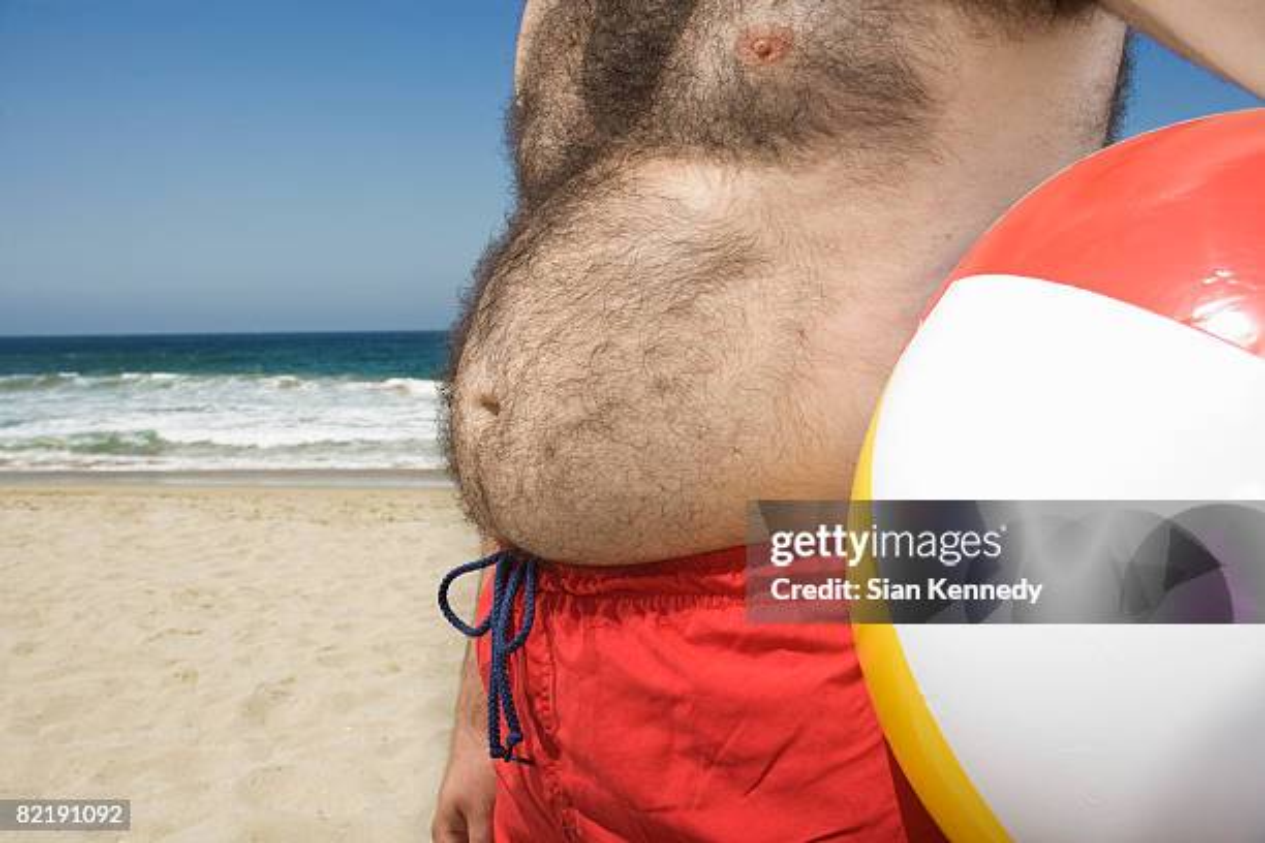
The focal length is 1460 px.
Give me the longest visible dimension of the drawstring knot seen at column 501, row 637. 14.5 cm
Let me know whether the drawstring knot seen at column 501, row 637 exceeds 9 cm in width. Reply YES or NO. NO
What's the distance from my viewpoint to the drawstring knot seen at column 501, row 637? 101.5 cm
